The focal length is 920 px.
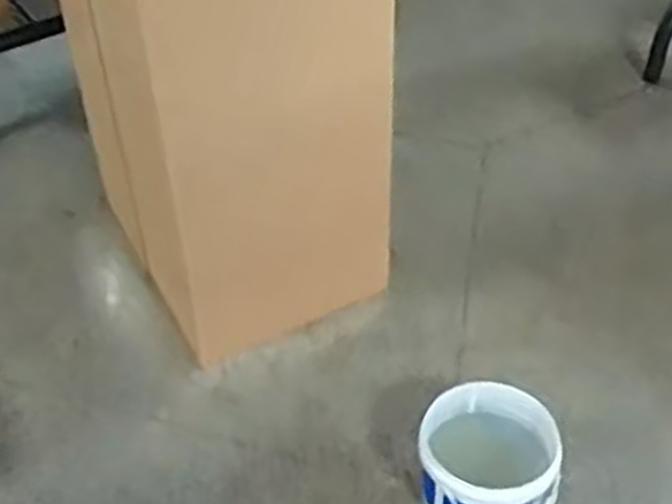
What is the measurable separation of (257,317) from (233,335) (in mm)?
66

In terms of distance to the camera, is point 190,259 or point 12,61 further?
point 12,61

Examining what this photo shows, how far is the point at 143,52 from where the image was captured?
154.8 centimetres

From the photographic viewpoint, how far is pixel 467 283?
2.038 m

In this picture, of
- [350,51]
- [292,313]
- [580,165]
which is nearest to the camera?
[350,51]

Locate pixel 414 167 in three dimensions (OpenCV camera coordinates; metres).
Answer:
(0.207, -0.224, 2.454)

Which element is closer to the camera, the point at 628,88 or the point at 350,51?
the point at 350,51

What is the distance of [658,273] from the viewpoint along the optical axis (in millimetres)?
2249

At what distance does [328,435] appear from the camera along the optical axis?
6.042 ft

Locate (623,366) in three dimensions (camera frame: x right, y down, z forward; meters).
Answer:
(0.576, 0.231, 1.879)

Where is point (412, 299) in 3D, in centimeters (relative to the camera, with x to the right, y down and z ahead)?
(16.7, 10.5, 202.3)

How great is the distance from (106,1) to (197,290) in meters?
0.586

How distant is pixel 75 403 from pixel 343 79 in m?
0.857

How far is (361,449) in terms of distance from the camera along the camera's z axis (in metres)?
1.843

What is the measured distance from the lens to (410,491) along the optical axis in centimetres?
168.5

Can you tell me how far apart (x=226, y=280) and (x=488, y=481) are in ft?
2.182

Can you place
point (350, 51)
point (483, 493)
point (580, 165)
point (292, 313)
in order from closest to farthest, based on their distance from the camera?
point (483, 493)
point (350, 51)
point (292, 313)
point (580, 165)

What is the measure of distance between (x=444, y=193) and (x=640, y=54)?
839mm

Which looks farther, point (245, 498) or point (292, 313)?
point (292, 313)

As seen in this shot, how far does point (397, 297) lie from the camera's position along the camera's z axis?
2033 millimetres

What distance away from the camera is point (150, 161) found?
1782 mm

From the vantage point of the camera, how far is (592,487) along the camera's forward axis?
1.690m

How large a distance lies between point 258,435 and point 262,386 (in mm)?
109
